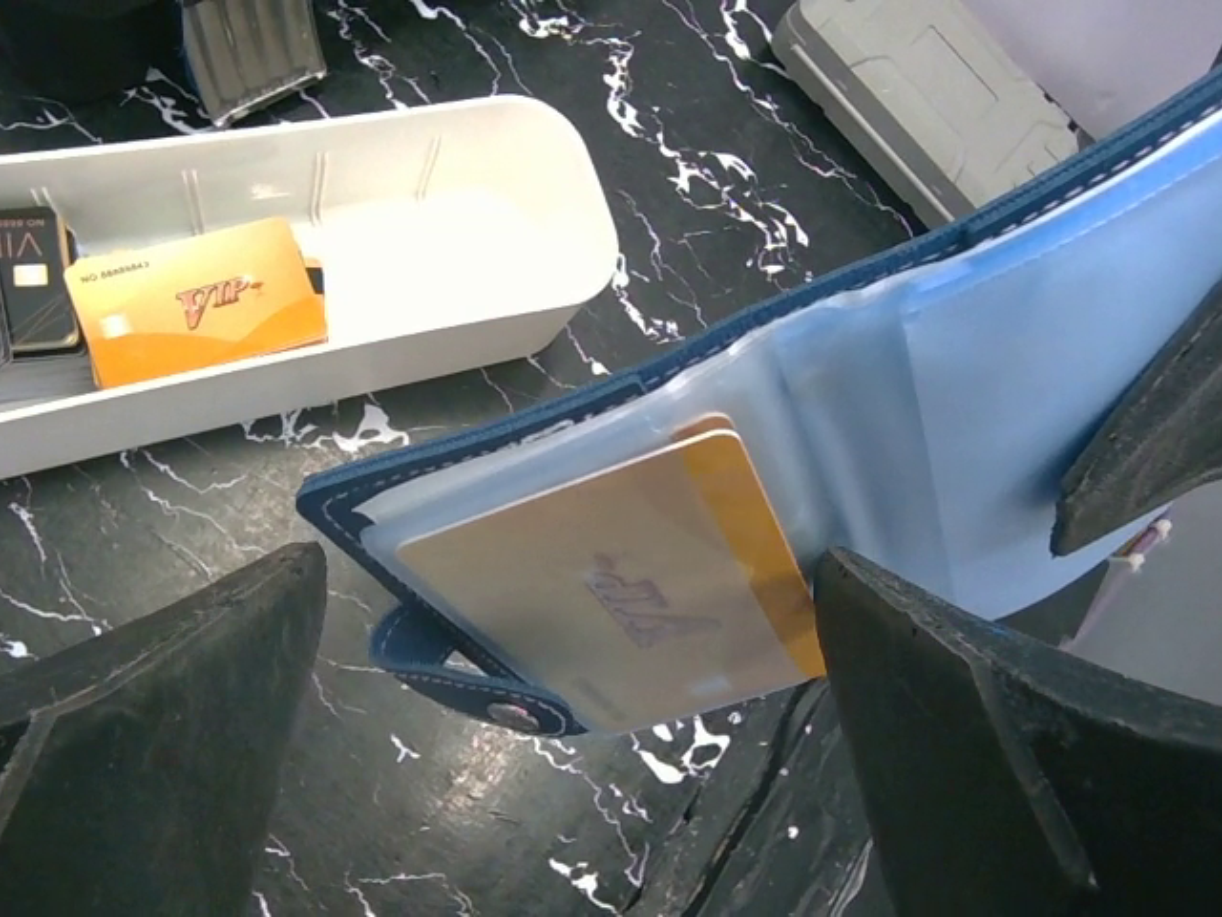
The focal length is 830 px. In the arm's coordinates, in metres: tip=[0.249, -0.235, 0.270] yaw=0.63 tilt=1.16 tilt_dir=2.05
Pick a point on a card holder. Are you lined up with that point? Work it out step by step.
Card holder: at (915, 383)
Spot straight below the gripper: (563, 564)
Offset right in the image ≈ 0.029 m
Offset up in the image ≈ 0.017 m
Image right, in the arm's axes = (cos(yaw), sin(yaw)) = (cos(0.63), sin(0.63)) = (0.808, 0.589)
Image up, in the arm's axes = (-sin(yaw), cos(yaw)) = (-0.589, 0.808)
Move = offset right × image right + offset up × image up = 0.029 × (0.808, 0.589) + 0.017 × (-0.589, 0.808) = (0.013, 0.031) m
New position = tip + move = (0.249, -0.235) + (0.013, 0.031) = (0.262, -0.204) m
Distance to move = √(0.013² + 0.031²) = 0.034 m
Lined up (within 0.02 m)? 0.034 ≥ 0.02, so no
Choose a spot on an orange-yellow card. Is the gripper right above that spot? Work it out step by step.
Orange-yellow card: at (189, 304)
Spot straight below the gripper: (563, 564)
Offset right in the image ≈ -0.095 m
Offset up in the image ≈ 0.123 m
Image right, in the arm's axes = (cos(yaw), sin(yaw)) = (cos(0.63), sin(0.63)) = (0.808, 0.589)
Image up, in the arm's axes = (-sin(yaw), cos(yaw)) = (-0.589, 0.808)
Move = offset right × image right + offset up × image up = -0.095 × (0.808, 0.589) + 0.123 × (-0.589, 0.808) = (-0.149, 0.043) m
New position = tip + move = (0.249, -0.235) + (-0.149, 0.043) = (0.100, -0.192) m
Distance to move = √((-0.149)² + 0.043²) = 0.155 m
Lined up (within 0.02 m)? 0.155 ≥ 0.02, so no
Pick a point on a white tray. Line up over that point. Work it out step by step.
White tray: at (442, 201)
Spot straight below the gripper: (563, 564)
Offset right in the image ≈ 0.010 m (as if seen from straight overhead; perspective puts the point's pixel left of the landing spot)
Offset up in the image ≈ 0.221 m
Image right, in the arm's axes = (cos(yaw), sin(yaw)) = (cos(0.63), sin(0.63)) = (0.808, 0.589)
Image up, in the arm's axes = (-sin(yaw), cos(yaw)) = (-0.589, 0.808)
Move = offset right × image right + offset up × image up = 0.010 × (0.808, 0.589) + 0.221 × (-0.589, 0.808) = (-0.122, 0.184) m
New position = tip + move = (0.249, -0.235) + (-0.122, 0.184) = (0.127, -0.051) m
Distance to move = √((-0.122)² + 0.184²) = 0.221 m
Lined up to begin with (within 0.02 m)? 0.221 ≥ 0.02, so no
